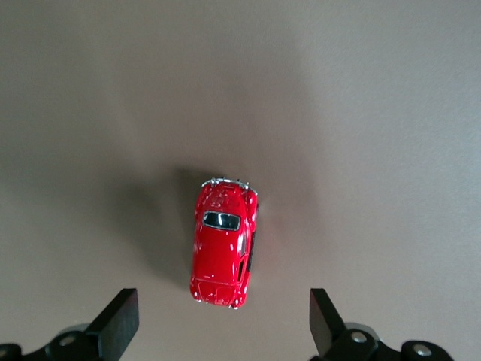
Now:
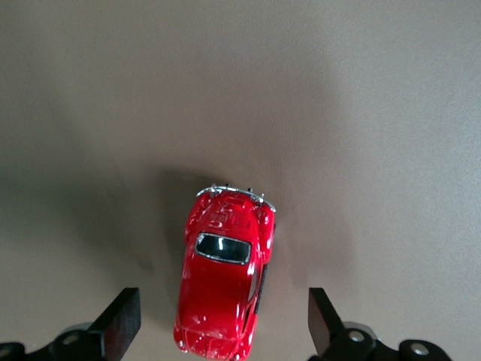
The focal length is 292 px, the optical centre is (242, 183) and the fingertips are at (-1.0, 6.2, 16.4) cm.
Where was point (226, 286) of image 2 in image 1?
[226, 247]
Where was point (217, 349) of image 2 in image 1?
[222, 297]
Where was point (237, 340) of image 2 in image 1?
[235, 286]
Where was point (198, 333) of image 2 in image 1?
[207, 282]
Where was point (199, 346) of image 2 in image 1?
[209, 294]
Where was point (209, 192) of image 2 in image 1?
[210, 183]
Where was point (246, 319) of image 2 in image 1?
[240, 270]
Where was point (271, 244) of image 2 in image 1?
[256, 218]
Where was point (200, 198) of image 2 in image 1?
[204, 188]
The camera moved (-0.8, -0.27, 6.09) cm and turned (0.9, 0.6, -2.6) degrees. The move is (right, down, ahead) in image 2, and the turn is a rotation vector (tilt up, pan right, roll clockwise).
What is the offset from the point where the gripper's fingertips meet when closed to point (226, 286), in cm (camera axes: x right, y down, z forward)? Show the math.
Match in image 1: (226, 247)
Lens distortion: small
Without the rotation = (226, 247) rotated by (-0.9, -0.6, 2.6) degrees = (220, 251)
Shift in y = 251 - 286 = -35 px
Pixels from centre = 251 - 183 = 68 px
Depth = (focal length * move down - pixels from centre * move ahead) / shift = (292 * (-0.27) - 68 * 6.09) / (-35) = (-78.84 - 414.12) / (-35) = -492.96 / (-35) = 14.1 cm
Right of the camera = (x - centre x) * depth / focal length = (226 - 242) * 14.1 / 292 = -0.8 cm
Down from the camera = (y - centre y) * depth / focal length = (286 - 183) * 14.1 / 292 = 5.0 cm
Offset = (right, down, depth) - fingertips = (-0.8, 5.0, 14.1) - (-1.0, 6.2, 16.4) = (0.2, -1.2, -2.3) cm
Between the fingers? maybe
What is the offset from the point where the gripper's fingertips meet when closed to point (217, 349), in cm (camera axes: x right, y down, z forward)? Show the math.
Match in image 1: (222, 297)
Lens distortion: small
Without the rotation = (222, 297) rotated by (-0.9, -0.6, 2.6) degrees = (213, 301)
Shift in y = 301 - 349 = -48 px
Pixels from centre = 301 - 183 = 118 px
Depth = (focal length * move down - pixels from centre * move ahead) / shift = (292 * (-0.27) - 118 * 6.09) / (-48) = (-78.84 - 718.62) / (-48) = -797.46 / (-48) = 16.6 cm
Right of the camera = (x - centre x) * depth / focal length = (217 - 242) * 16.6 / 292 = -1.4 cm
Down from the camera = (y - centre y) * depth / focal length = (349 - 183) * 16.6 / 292 = 9.4 cm
Offset = (right, down, depth) - fingertips = (-1.4, 9.4, 16.6) - (-1.0, 6.2, 16.4) = (-0.4, 3.2, 0.2) cm
Between the fingers? no
